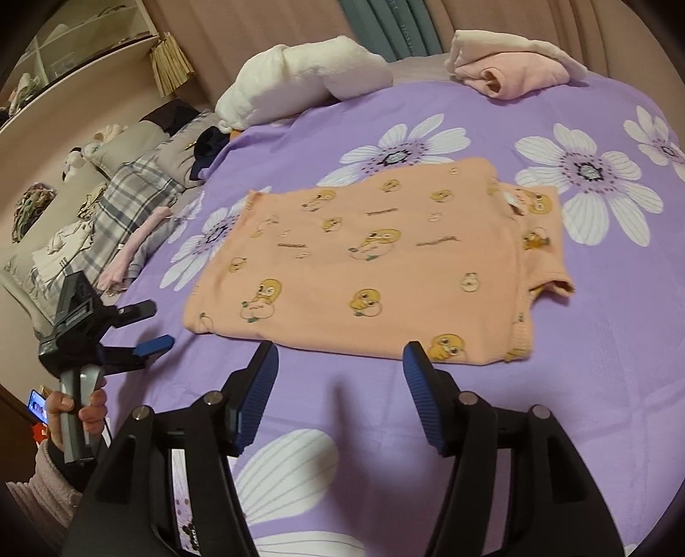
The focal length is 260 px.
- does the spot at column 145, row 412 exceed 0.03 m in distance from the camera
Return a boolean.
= True
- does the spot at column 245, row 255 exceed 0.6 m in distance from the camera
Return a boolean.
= False
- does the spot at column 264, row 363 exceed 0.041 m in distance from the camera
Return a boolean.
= True
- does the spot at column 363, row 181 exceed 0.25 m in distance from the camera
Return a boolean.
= True
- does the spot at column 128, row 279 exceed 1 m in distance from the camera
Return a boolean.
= False
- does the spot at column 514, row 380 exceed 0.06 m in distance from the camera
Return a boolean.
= True
